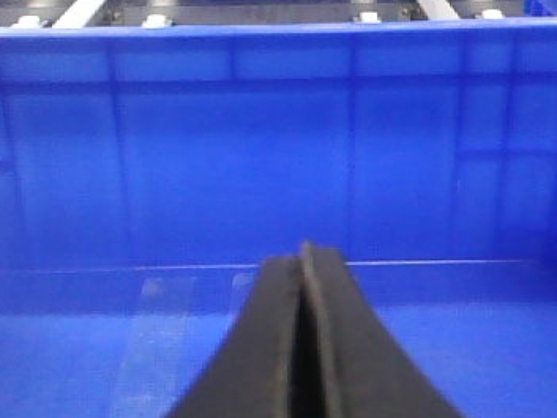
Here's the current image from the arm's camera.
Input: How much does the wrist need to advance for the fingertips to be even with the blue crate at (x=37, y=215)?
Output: 32.9 centimetres
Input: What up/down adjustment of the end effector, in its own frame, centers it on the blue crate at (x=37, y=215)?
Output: Down by 16.6 centimetres
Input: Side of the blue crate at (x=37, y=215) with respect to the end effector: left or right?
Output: Left
